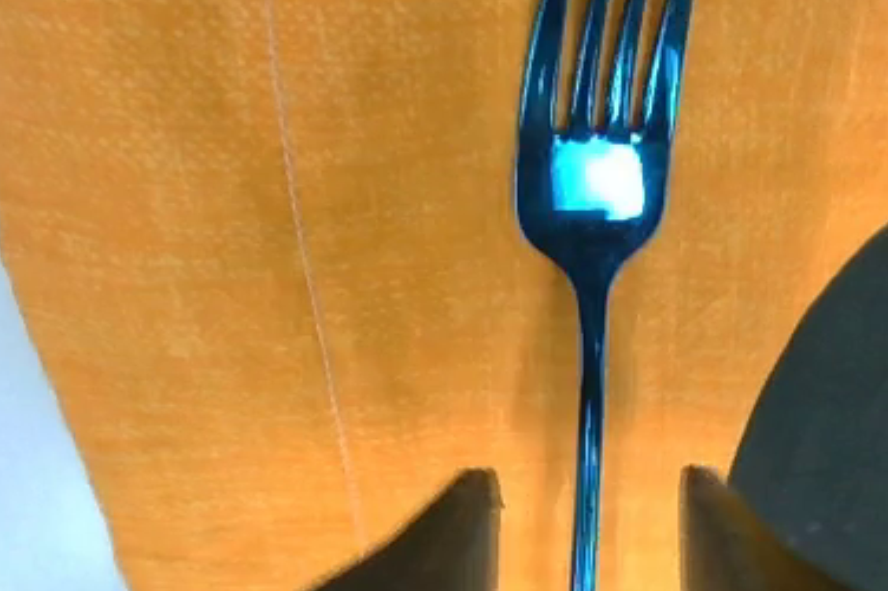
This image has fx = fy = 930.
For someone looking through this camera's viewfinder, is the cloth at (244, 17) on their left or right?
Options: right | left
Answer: left
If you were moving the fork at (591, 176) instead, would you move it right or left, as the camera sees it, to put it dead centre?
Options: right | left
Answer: left
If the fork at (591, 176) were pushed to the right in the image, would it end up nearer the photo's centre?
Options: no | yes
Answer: no
